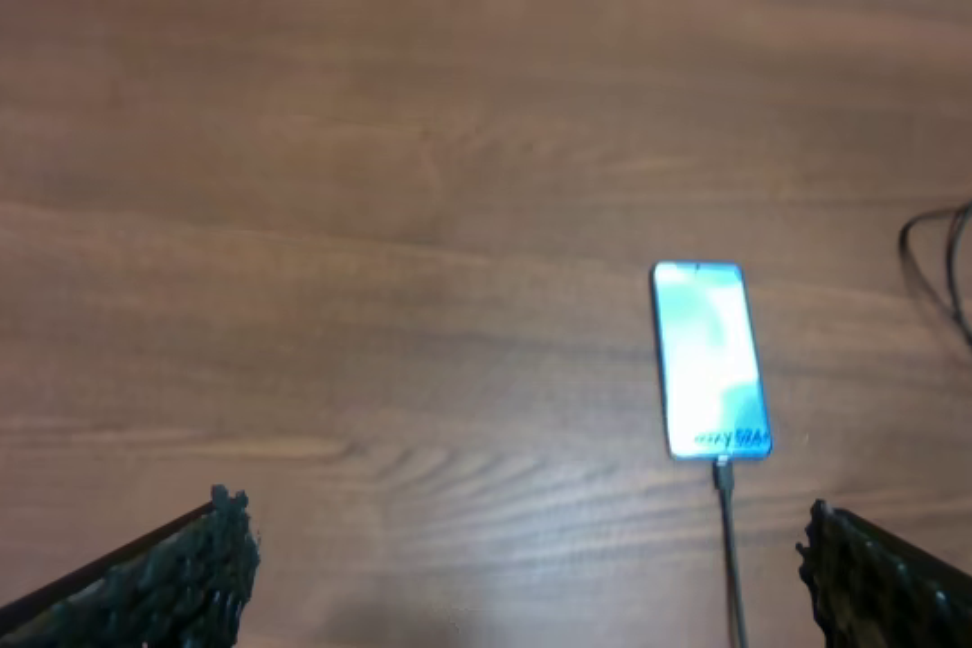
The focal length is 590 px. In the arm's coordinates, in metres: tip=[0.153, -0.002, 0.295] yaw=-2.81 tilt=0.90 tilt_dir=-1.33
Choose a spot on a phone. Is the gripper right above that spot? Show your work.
Phone: pixel (719, 431)
Spot straight below the gripper: (476, 580)
Gap right in the image ~ 0.171 m
Gap up in the image ~ 0.100 m
Image right, in the arm's axes = (cos(yaw), sin(yaw)) = (cos(-2.81), sin(-2.81)) = (-0.946, -0.326)
Image up, in the arm's axes = (-sin(yaw), cos(yaw)) = (0.326, -0.946)
Move = gap right * image right + gap up * image up = 0.171 * (-0.946, -0.326) + 0.100 * (0.326, -0.946) = (-0.129, -0.150) m
Target = tip + move = (0.153, -0.002) + (-0.129, -0.150) = (0.024, -0.152) m
Distance to move = sqrt((-0.129)**2 + (-0.150)**2) = 0.198 m
Lined up (within 0.02 m)? 0.198 >= 0.02, so no
